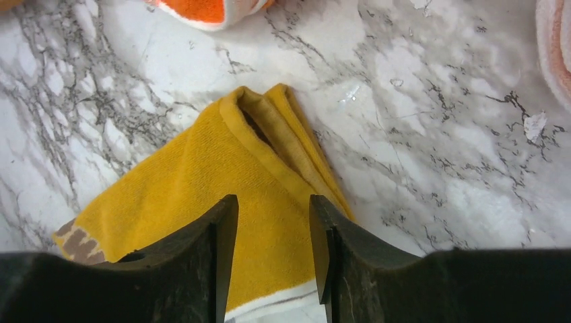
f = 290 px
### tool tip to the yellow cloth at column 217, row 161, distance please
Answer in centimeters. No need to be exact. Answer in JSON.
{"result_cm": 5}

